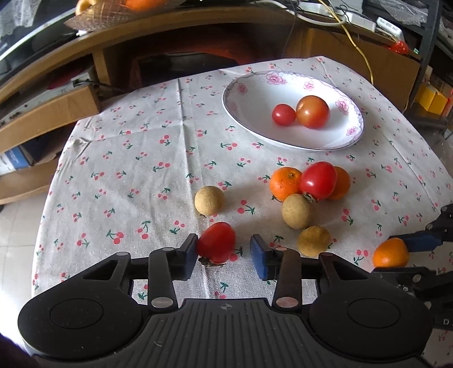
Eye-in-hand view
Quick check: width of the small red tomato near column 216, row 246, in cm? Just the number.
2.6
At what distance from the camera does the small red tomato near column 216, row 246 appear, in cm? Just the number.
14.0
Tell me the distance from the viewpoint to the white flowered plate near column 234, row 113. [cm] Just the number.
23.3
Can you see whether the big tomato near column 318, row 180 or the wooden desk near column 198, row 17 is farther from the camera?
wooden desk
